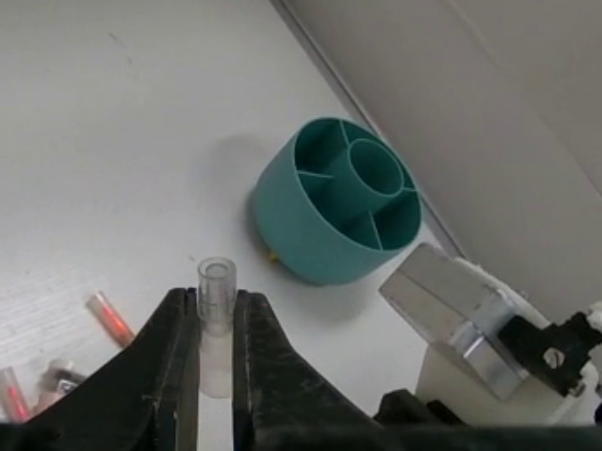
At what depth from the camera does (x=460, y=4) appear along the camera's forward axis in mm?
821

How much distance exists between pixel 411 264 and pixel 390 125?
714mm

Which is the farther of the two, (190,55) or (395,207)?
(190,55)

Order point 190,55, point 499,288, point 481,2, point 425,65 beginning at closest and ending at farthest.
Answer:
point 499,288
point 190,55
point 481,2
point 425,65

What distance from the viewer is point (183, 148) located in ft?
2.201

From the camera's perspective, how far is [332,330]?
2.166 ft

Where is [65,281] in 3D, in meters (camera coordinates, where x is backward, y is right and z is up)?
(-0.528, -0.185, -0.044)

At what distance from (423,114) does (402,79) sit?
0.053 meters

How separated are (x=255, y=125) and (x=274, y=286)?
0.197 meters

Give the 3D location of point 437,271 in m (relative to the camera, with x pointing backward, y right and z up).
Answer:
(-0.219, 0.043, -0.014)

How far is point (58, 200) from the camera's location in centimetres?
56.0

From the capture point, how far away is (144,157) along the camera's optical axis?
639 millimetres

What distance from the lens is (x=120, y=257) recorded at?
1.864 ft

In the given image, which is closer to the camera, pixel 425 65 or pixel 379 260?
pixel 379 260

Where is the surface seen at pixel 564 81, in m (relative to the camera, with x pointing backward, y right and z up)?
(-0.772, 0.287, 0.157)

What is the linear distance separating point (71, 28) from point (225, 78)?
175 millimetres

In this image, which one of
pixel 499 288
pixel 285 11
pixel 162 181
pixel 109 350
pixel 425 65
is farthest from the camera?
pixel 285 11

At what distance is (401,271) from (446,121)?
679 mm

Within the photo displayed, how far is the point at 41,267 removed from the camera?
52.2 centimetres

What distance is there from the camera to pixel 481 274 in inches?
8.34

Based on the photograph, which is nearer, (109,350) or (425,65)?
(109,350)

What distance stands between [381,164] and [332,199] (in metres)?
0.063

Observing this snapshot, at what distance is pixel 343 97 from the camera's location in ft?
2.976
